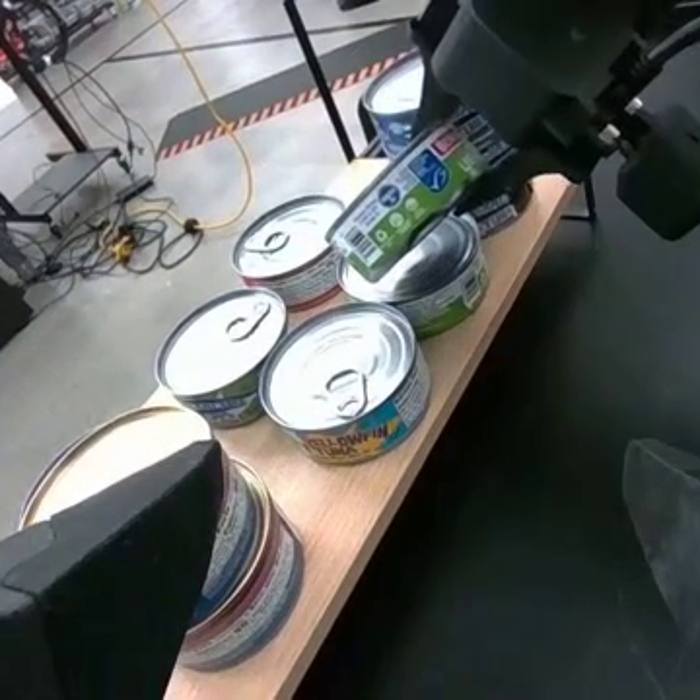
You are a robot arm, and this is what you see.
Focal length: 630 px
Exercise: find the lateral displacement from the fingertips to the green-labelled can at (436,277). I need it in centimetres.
Should be 2.5 cm to the right.
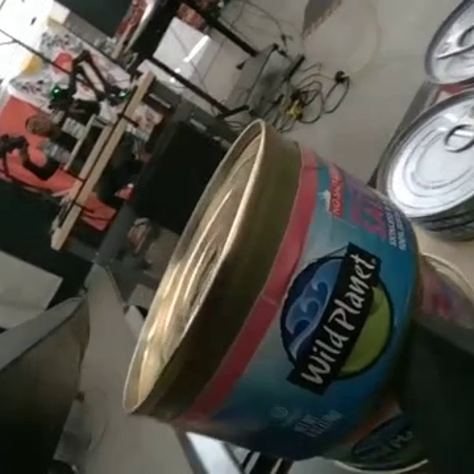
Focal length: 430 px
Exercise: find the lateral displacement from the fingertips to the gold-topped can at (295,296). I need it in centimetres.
Should be 1.1 cm to the right.
